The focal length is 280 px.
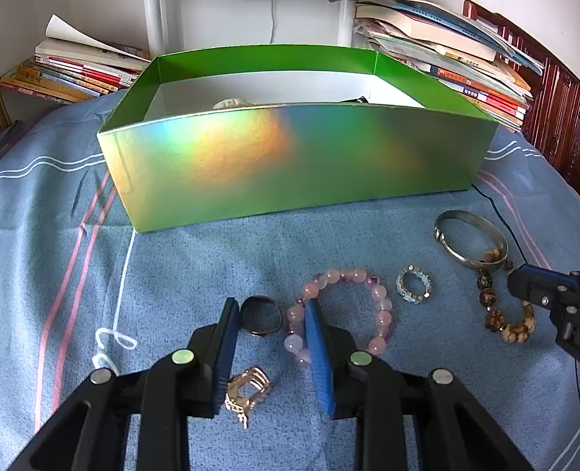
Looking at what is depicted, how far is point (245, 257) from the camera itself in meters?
0.15

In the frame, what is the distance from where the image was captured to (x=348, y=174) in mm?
166

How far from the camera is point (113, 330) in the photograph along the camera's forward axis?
0.11m

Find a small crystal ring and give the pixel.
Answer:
(413, 285)

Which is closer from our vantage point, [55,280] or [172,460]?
[172,460]

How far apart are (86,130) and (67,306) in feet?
0.87

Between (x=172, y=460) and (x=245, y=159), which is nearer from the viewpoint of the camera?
(x=172, y=460)

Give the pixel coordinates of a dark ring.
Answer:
(262, 316)

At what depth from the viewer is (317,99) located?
1.038ft

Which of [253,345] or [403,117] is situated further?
[403,117]

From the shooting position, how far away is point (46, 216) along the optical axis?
0.16m

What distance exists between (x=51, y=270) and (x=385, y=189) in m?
0.24

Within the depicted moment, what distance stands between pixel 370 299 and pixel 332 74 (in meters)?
0.28

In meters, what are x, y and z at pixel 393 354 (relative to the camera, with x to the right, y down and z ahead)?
(0.051, 0.058, 0.119)

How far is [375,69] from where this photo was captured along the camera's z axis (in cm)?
30.5

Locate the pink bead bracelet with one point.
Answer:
[341, 306]

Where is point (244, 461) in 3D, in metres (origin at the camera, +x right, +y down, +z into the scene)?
(-0.016, 0.091, 0.082)

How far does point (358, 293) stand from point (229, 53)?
275 millimetres

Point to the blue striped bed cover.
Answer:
(24, 244)

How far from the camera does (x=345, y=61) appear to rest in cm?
29.0

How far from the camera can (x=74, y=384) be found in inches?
3.50

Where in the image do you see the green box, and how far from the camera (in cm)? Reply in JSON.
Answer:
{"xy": [296, 163], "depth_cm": 14.9}
